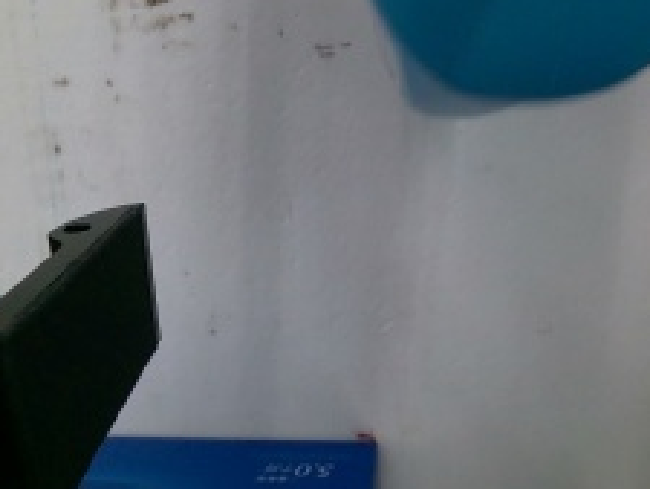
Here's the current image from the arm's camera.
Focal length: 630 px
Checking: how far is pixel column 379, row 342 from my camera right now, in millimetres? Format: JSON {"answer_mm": 305}
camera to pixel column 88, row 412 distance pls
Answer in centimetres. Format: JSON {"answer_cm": 8.7}
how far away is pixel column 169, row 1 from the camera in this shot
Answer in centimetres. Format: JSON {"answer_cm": 28.6}
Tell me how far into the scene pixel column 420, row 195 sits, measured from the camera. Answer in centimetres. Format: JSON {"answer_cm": 28.8}
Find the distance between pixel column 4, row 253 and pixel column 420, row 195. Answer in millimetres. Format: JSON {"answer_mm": 208}
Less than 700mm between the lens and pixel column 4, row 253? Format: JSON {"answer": true}
